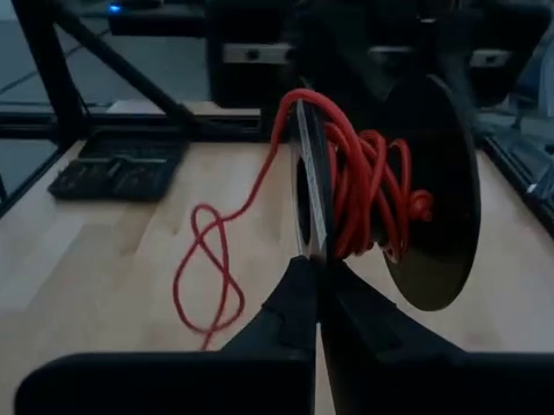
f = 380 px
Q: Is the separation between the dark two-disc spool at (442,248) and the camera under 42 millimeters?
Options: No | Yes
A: No
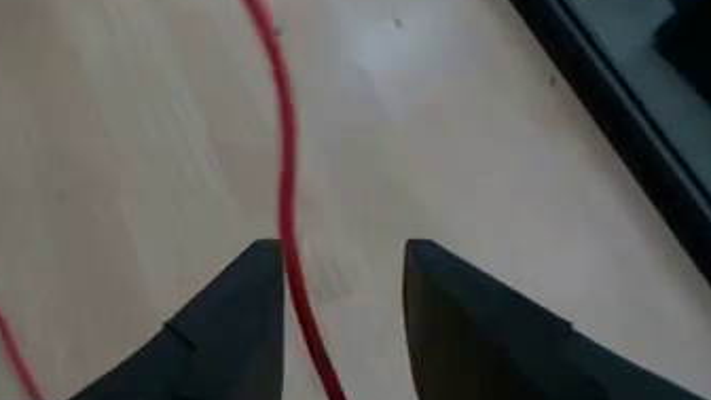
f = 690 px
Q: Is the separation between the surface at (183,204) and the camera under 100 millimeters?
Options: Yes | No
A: No
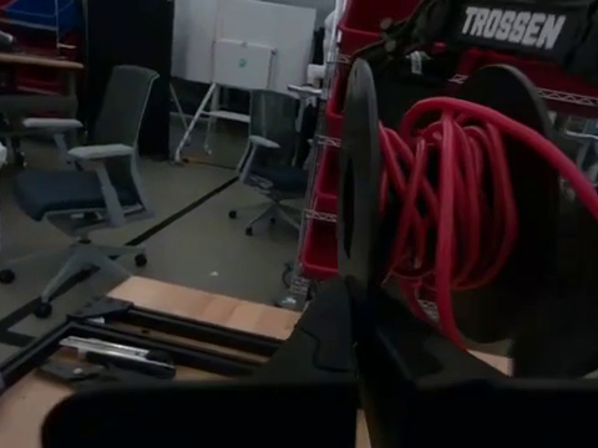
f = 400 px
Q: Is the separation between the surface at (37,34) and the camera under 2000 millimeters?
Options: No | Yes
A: No
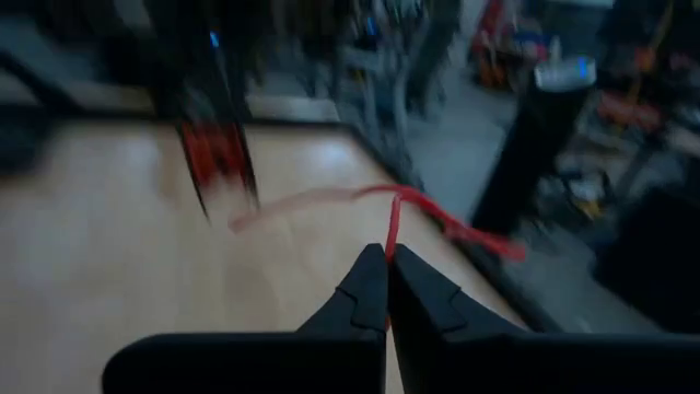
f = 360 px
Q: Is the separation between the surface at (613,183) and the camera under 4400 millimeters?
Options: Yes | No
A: Yes
